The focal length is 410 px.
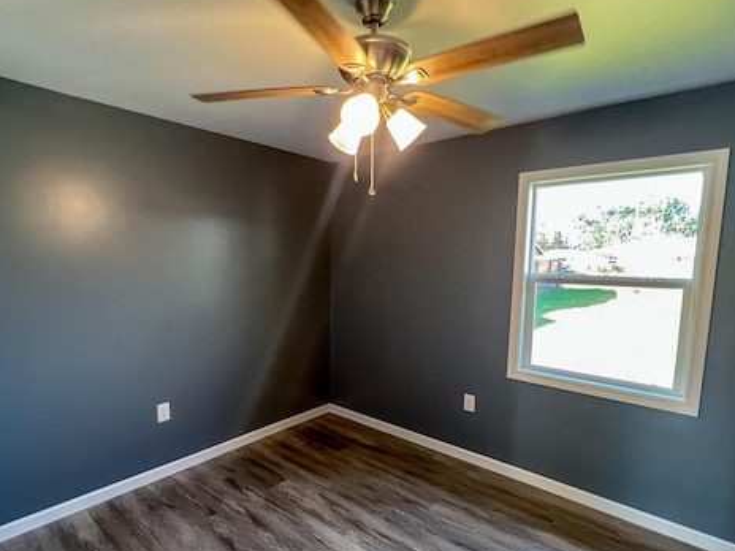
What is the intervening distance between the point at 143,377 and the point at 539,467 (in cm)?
257

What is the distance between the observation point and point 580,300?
2.54 meters

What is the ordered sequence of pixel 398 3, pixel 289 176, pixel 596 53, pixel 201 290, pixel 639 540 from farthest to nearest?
pixel 289 176
pixel 201 290
pixel 639 540
pixel 596 53
pixel 398 3

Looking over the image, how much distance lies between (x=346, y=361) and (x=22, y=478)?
2.33 metres

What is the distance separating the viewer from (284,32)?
1.57 metres

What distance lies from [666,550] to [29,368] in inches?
133

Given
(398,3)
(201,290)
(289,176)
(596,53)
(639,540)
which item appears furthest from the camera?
(289,176)

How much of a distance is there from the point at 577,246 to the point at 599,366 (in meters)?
0.72

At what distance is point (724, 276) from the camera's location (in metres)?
2.09

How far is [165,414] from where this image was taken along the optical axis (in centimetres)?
253

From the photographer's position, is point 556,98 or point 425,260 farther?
point 425,260

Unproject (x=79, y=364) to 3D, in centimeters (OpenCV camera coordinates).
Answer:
(-162, 51, 215)

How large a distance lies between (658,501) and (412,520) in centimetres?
132

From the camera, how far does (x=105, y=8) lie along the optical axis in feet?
4.62

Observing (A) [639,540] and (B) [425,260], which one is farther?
(B) [425,260]

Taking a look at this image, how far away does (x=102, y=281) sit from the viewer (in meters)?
2.24

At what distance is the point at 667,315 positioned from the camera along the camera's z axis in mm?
2260

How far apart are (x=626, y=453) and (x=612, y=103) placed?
1.91 metres

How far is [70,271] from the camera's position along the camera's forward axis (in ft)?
6.93

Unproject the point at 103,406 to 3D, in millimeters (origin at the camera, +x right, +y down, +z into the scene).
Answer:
(-1557, 774, 2246)

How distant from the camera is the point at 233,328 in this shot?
293cm

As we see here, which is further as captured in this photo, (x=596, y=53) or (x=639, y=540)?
(x=639, y=540)

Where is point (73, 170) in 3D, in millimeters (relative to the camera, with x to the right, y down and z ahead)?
(-1575, -553, 2128)
